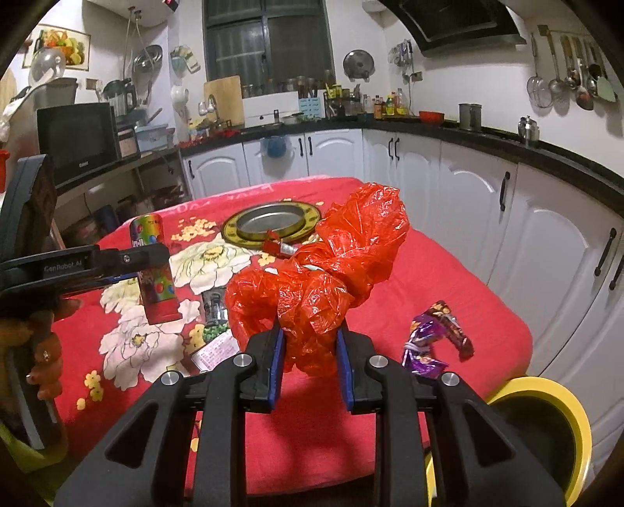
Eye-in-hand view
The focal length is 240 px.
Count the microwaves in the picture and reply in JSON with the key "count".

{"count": 1}

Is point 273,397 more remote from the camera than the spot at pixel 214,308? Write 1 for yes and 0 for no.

0

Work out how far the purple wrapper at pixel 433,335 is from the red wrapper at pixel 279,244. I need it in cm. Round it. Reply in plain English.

Measured in 3D, the distance from the purple wrapper at pixel 433,335 to the red wrapper at pixel 279,244 is 25 cm.

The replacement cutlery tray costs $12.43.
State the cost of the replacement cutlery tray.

$12.43

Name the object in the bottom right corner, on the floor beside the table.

A bin with a yellow rim

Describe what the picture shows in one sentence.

A gripper holds a crumpled red plastic bag over a table with a red floral cloth, in a kitchen with white cabinets and dark countertops.

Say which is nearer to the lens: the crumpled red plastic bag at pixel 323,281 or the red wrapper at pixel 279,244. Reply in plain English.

Between the crumpled red plastic bag at pixel 323,281 and the red wrapper at pixel 279,244, the lens is nearest to the crumpled red plastic bag.

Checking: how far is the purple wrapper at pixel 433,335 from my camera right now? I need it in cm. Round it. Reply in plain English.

The purple wrapper at pixel 433,335 has a depth from the camera of 19 cm.

